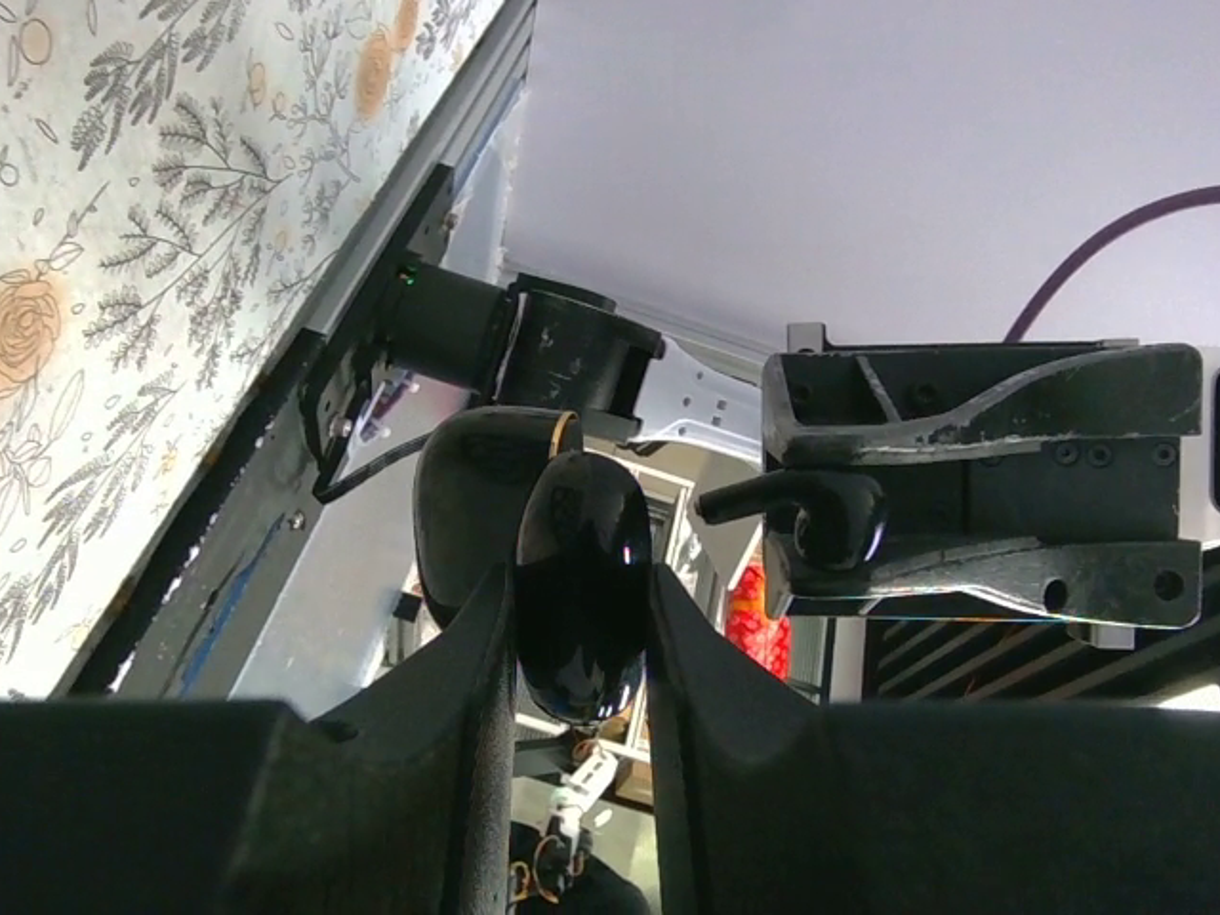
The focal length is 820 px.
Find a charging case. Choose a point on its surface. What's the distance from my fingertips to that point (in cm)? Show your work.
Where the fingertips would meet: at (588, 569), depth ≈ 14.9 cm
Charging case: at (580, 582), depth ≈ 13.0 cm
Ahead = object depth - fingertip depth = 13.0 - 14.9 = -1.9 cm
Right of the fingertips ≈ -0.1 cm
Down from the fingertips ≈ 0.0 cm
Straight-line distance = sqrt(ahead^2 + right^2 + down^2) = sqrt((-1.9)^2 + (-0.1)^2 + 0.0^2) = 1.9 cm
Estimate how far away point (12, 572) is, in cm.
21.8
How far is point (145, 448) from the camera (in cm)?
26.8
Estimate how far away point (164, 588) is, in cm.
31.3
